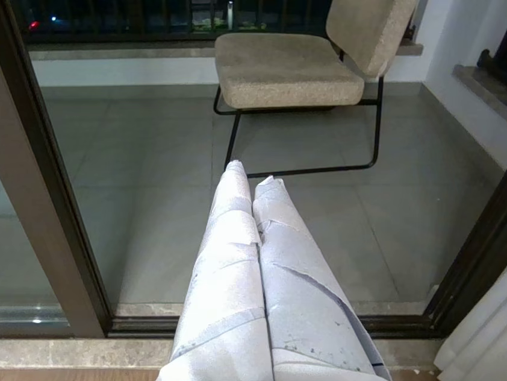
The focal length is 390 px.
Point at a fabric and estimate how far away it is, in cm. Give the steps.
Pixel: (279, 70)
Opposite edges: (217, 71), (346, 67)
Span in the image = √((346 - 217)² + (71 - 67)²) = 129 px
Real span ≈ 50.3 cm
Depth = focal length · real span / span in the image = 390 · 50.3 / 129 = 152.1 cm
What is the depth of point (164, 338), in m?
1.084
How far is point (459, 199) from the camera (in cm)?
150.4
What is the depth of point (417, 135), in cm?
182.1
